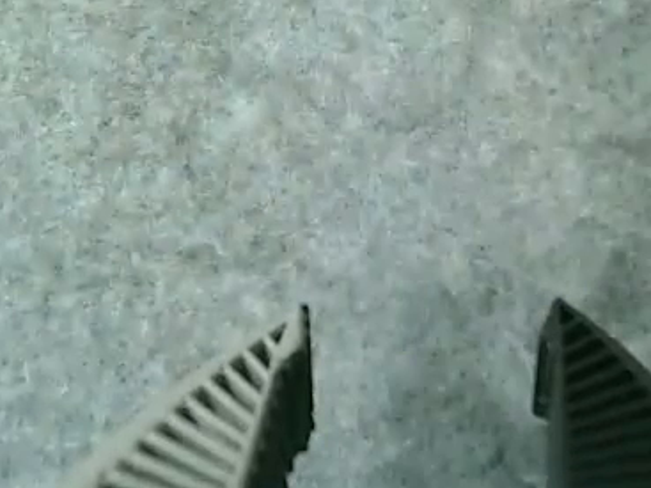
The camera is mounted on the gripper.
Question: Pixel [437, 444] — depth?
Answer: 16.8 cm.

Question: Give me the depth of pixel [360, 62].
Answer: 19.4 cm.

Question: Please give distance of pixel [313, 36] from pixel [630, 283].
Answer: 9.7 cm.

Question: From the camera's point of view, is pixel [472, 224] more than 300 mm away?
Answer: No.

